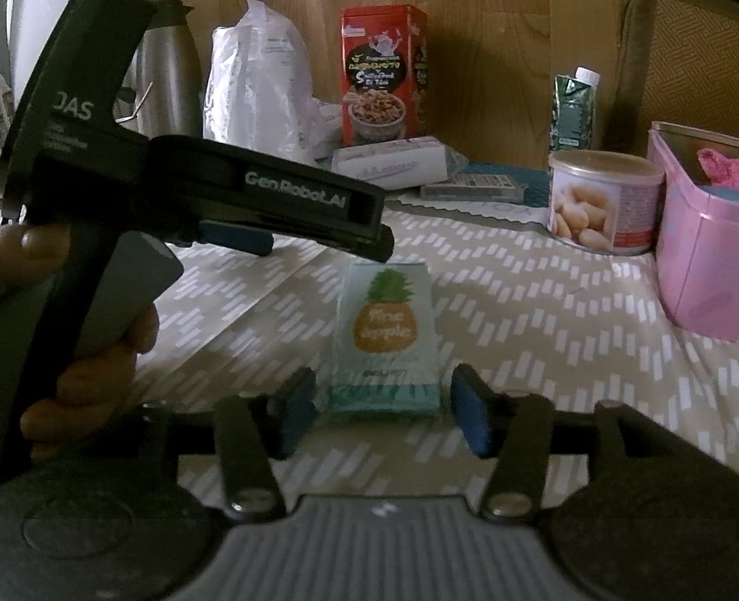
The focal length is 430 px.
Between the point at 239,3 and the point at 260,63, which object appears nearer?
the point at 260,63

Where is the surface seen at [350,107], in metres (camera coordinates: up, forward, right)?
(0.217, 0.456, -0.022)

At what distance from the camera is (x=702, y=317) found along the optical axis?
164 millimetres

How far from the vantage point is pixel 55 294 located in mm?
115

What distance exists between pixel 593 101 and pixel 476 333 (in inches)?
14.08

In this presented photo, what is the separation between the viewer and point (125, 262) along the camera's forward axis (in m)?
0.132

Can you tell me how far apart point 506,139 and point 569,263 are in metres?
0.325

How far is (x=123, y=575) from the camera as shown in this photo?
38 millimetres

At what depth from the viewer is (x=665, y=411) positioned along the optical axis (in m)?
0.133

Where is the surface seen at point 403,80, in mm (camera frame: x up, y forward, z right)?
(236, 424, 35)

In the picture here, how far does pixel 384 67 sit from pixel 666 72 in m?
0.328

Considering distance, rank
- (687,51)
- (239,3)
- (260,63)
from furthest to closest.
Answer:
1. (239,3)
2. (687,51)
3. (260,63)

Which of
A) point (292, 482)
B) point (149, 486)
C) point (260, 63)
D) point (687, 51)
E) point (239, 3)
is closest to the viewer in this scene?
point (149, 486)

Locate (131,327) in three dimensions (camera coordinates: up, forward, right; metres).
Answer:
(-0.011, 0.150, -0.093)

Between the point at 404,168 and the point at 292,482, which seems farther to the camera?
the point at 404,168

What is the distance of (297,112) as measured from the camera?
0.301m

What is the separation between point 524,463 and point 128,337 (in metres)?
0.146

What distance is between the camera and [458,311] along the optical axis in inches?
7.91

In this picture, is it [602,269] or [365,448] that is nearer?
[365,448]

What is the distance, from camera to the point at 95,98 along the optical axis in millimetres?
109

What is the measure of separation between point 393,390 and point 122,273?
0.103m

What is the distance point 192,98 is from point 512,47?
47.0 cm

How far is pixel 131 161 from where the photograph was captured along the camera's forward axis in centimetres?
11.5
